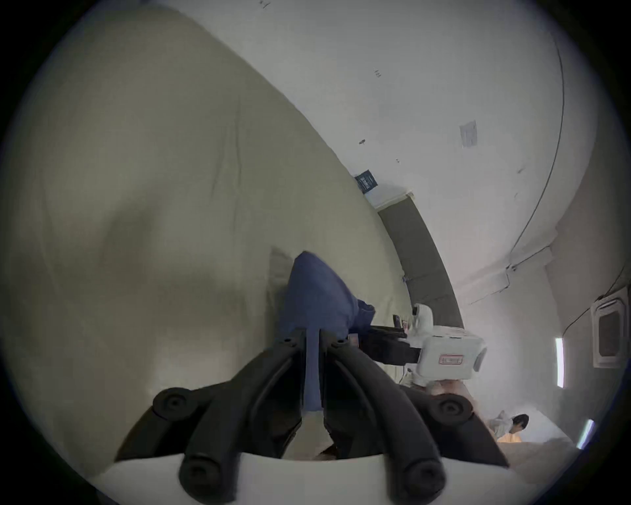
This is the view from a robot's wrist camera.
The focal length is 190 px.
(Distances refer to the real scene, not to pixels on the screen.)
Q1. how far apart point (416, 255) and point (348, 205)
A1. roughly 73.4 cm

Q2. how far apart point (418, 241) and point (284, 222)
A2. roughly 113.3 cm

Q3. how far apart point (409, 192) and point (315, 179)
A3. roughly 119.0 cm

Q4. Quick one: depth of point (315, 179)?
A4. roughly 45.7 cm

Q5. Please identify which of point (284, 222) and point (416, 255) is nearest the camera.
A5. point (284, 222)

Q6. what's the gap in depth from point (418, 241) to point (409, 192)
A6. roughly 20.4 cm

